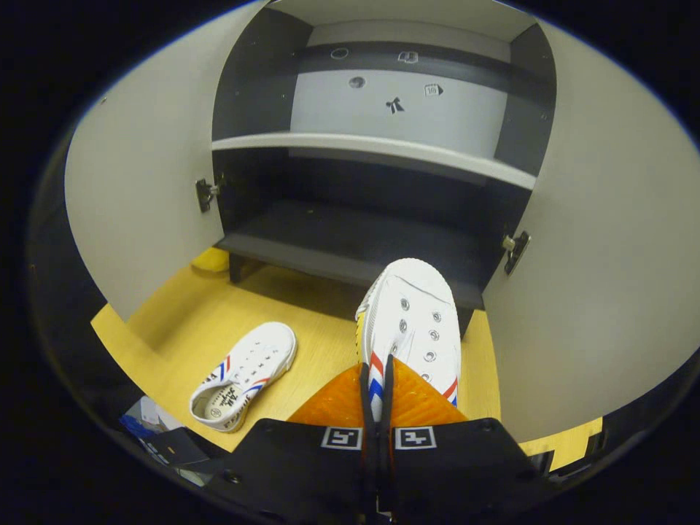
what's the real distance pixel (460, 303) to pixel (447, 299) 13.0 cm
Is pixel (248, 158) in front of pixel (228, 399), as seen from the camera? Reply YES or NO. NO
Is pixel (491, 239) located more distant from the camera compared to pixel (300, 415)? Reply YES or NO. YES
Depth to pixel (315, 427), please. 6.4 cm
Distance of pixel (300, 415) relative to pixel (228, 399)? 21.8 cm
